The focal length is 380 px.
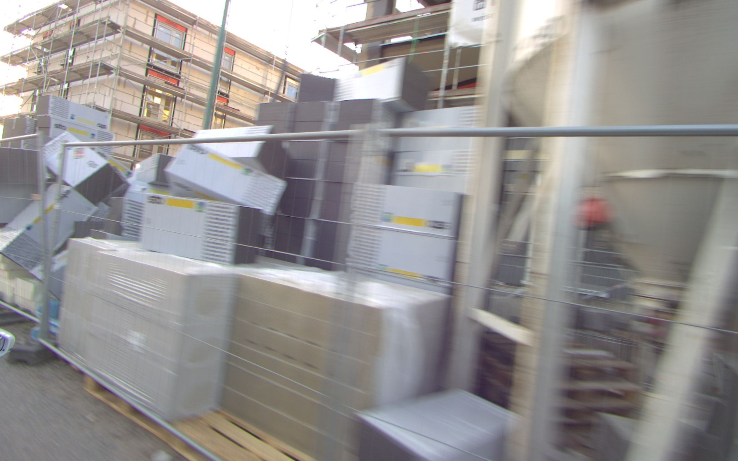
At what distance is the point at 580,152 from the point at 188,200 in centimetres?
342

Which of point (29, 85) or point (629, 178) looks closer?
point (629, 178)

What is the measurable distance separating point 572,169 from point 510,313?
6938 mm

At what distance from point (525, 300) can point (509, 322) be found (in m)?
1.29

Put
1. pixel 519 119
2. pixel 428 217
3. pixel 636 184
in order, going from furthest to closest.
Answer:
pixel 428 217
pixel 636 184
pixel 519 119

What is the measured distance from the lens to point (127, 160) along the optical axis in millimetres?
18870

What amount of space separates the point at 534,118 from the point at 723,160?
1744 millimetres

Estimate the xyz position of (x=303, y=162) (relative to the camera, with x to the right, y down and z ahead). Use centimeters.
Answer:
(-73, -82, 413)

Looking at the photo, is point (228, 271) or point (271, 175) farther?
point (271, 175)

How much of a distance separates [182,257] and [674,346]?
3751 mm

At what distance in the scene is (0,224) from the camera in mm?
4718

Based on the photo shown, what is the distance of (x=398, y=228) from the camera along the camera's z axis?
351cm

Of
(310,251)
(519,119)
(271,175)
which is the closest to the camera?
(519,119)

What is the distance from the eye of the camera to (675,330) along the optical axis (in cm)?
245

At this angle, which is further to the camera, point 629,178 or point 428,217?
point 428,217

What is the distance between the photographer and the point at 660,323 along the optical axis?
8.01 ft

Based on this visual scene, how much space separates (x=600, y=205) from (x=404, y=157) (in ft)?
6.39

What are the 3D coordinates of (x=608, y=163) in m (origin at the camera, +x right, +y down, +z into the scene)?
(1.57, -0.49, 2.51)

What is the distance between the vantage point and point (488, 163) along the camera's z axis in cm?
306

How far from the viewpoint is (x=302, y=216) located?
4.06 m

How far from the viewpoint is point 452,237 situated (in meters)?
3.29

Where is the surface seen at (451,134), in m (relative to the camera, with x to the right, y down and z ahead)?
(0.33, -0.41, 1.52)

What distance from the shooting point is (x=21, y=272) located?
494 cm
